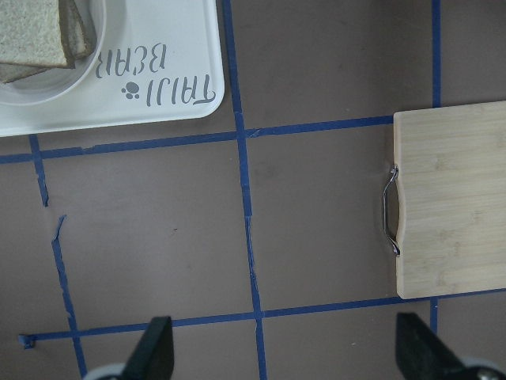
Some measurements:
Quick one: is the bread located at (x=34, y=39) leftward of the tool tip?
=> Yes
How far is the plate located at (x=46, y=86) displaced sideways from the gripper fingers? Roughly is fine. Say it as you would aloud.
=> Twenty-five centimetres left
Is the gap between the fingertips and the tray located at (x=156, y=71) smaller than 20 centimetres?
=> No
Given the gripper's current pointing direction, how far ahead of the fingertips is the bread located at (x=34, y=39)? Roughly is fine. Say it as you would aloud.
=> Twenty-four centimetres
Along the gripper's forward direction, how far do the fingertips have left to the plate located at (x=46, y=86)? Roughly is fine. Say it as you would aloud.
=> Twenty-seven centimetres
